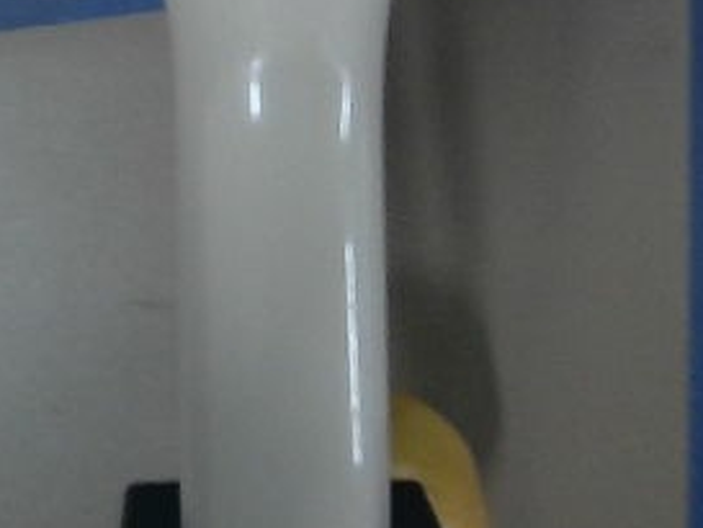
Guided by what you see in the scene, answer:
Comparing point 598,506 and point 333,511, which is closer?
point 333,511

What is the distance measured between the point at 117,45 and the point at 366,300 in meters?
0.138

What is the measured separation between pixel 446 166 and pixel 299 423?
14.8 centimetres

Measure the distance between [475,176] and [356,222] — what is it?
0.147 m

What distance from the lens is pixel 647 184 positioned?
0.914 feet

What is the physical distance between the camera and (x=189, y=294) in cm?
13.1

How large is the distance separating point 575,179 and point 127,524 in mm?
158

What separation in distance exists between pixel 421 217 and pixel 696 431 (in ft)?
0.287

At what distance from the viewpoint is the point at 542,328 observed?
0.940 ft

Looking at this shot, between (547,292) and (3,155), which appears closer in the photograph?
(3,155)

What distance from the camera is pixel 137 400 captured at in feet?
0.910

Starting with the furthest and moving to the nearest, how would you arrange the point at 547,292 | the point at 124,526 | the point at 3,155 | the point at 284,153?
1. the point at 547,292
2. the point at 3,155
3. the point at 124,526
4. the point at 284,153

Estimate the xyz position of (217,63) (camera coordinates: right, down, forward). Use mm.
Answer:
(-14, -21, 124)

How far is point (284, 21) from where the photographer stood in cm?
12.2

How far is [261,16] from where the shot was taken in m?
0.122

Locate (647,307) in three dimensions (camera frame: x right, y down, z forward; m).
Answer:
(0.068, 0.009, 0.289)

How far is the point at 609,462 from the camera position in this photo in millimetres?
302

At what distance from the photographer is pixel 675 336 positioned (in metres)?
0.293

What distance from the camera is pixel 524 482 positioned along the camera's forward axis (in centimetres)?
30.0

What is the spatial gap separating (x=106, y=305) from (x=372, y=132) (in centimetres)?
15.3

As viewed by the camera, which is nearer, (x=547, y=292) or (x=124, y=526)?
(x=124, y=526)

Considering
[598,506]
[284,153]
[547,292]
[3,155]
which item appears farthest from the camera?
[598,506]

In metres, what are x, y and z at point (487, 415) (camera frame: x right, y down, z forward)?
(0.031, 0.035, 0.292)
